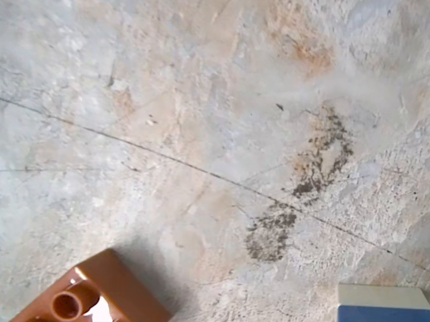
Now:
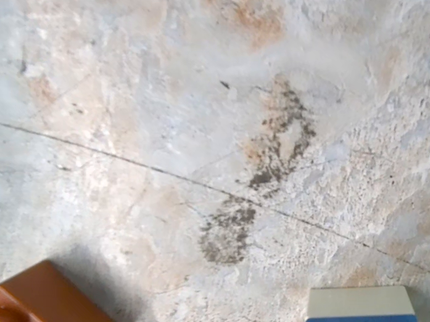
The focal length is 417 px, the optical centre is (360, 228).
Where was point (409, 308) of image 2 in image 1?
[428, 305]
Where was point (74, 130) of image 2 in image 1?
[148, 137]
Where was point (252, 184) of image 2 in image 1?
[295, 192]
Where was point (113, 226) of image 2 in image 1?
[171, 222]
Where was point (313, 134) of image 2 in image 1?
[350, 153]
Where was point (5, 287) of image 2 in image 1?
[79, 269]
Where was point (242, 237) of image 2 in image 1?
[283, 239]
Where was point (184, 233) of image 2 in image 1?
[232, 232]
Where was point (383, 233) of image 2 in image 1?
[405, 242]
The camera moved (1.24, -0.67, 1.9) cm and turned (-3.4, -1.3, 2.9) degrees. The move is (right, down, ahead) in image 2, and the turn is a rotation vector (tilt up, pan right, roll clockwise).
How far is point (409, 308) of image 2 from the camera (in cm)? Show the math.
In image 1: (428, 305)
Lens distortion: small, but non-square pixels can throw off triangulation
Estimated depth: about 12.0 cm
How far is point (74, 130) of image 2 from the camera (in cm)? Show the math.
In image 1: (148, 137)
Lens distortion: small, but non-square pixels can throw off triangulation
Estimated depth: about 11.8 cm
